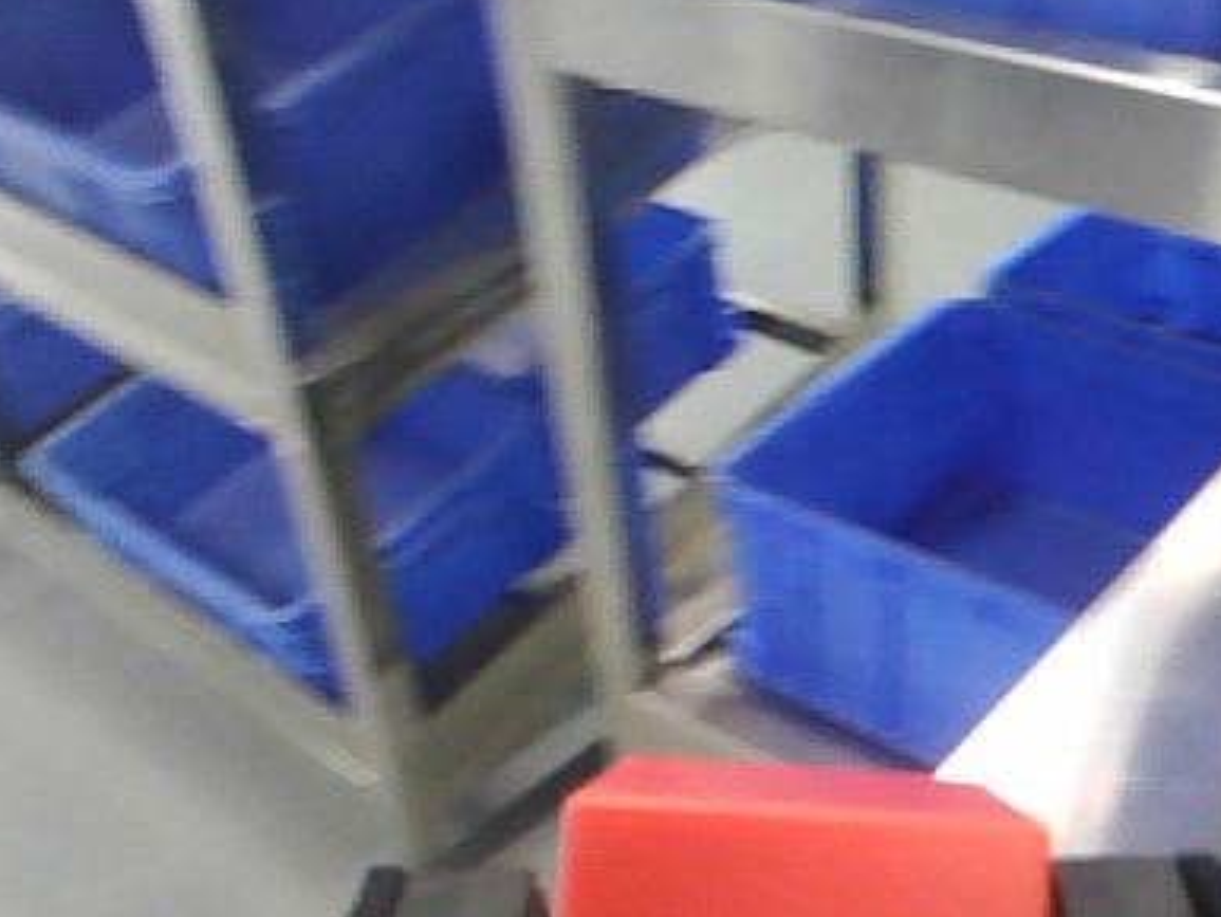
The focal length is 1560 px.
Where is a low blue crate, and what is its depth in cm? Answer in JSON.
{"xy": [927, 515], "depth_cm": 123.9}
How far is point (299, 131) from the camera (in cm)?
109.8
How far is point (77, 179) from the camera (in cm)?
116.3
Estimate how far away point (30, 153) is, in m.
1.149
